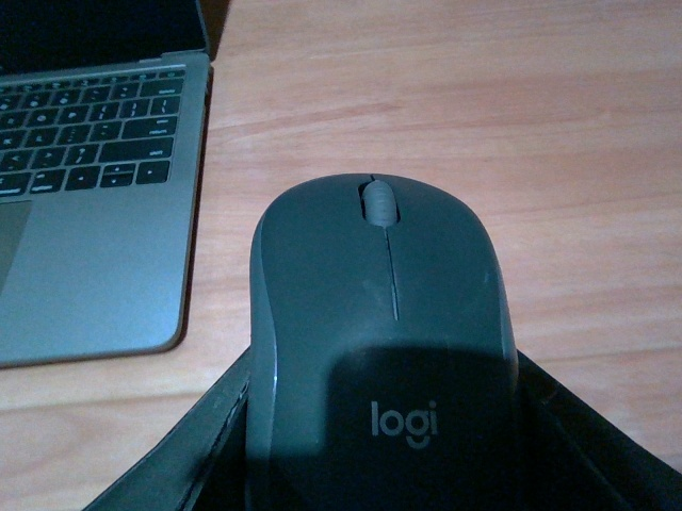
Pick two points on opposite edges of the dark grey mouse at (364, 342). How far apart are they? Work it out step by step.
Real size ≈ 5.0 cm
Opposite edges: (252, 343), (513, 341)
Apparent size = sqrt((513 - 252)^2 + (343 - 341)^2) = 261 px
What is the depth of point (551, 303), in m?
0.19
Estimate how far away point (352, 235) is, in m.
0.09
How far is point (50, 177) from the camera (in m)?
0.23
